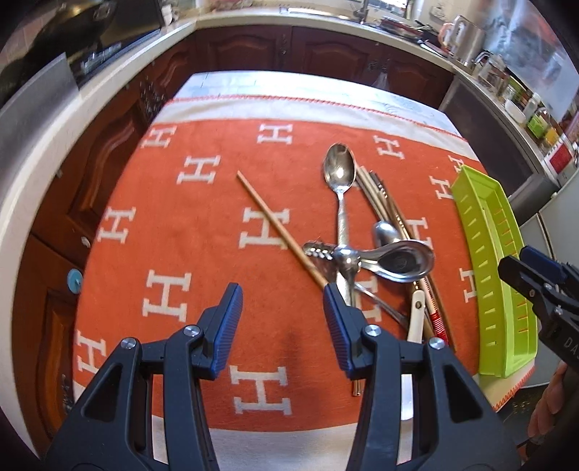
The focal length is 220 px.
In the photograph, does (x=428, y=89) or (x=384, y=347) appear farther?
(x=428, y=89)

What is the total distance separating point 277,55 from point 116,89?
24.34 inches

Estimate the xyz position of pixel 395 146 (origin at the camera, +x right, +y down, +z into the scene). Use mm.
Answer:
(176, -128, 302)

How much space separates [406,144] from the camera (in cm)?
31.0

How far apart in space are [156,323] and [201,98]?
1.166 feet

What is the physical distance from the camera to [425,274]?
16.3 cm

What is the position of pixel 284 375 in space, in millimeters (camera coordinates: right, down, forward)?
(1, 119, 151)

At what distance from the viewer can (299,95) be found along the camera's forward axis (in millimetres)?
353

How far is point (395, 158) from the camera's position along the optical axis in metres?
0.288

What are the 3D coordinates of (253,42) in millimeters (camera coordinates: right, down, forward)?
(-110, -666, 591)

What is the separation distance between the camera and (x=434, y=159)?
305 millimetres

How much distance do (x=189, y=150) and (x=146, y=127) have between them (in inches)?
11.05

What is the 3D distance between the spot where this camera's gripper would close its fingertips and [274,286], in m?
0.060

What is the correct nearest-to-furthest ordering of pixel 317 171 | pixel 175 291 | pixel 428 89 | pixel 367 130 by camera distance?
pixel 175 291
pixel 317 171
pixel 367 130
pixel 428 89

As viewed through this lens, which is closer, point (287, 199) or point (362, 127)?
point (287, 199)

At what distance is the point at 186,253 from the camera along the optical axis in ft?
0.638

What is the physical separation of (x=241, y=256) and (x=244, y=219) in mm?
40

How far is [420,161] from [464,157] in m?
0.168

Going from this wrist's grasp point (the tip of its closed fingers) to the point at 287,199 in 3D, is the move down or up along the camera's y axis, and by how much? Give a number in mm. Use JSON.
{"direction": "up", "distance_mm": 65}

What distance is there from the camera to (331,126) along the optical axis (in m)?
0.306

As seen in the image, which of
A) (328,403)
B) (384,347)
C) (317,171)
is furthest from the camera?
(317,171)

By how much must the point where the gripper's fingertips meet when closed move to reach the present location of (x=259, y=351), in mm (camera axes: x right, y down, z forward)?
(-19, 65, 29)

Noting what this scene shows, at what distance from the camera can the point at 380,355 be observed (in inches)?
2.41

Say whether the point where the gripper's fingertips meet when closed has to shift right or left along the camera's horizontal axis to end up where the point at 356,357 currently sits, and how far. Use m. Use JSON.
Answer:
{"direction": "right", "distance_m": 0.026}

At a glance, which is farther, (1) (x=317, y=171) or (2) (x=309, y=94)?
(2) (x=309, y=94)

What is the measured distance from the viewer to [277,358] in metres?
0.158

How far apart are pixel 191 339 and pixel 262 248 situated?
13.5 centimetres
